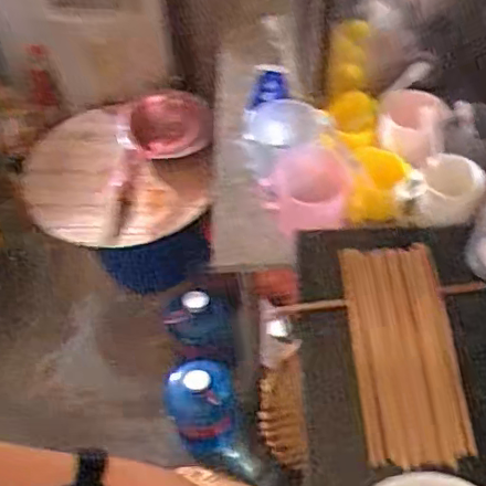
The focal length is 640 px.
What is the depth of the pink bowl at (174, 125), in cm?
142.8
